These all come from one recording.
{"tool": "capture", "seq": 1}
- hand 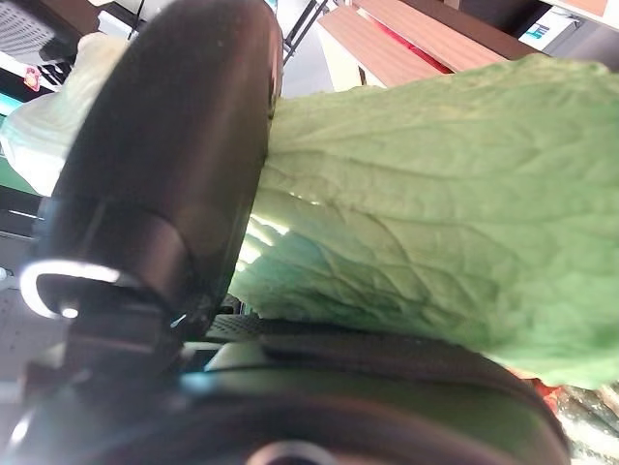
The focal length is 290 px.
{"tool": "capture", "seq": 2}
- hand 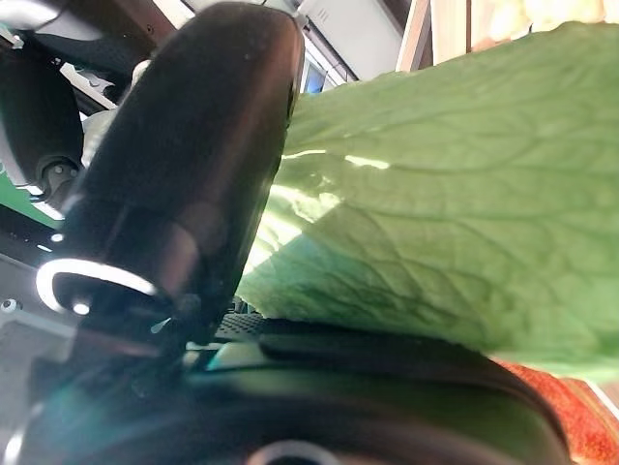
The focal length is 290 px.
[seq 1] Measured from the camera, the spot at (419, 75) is 38.0 cm away.
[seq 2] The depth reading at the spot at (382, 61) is 150.2 cm.
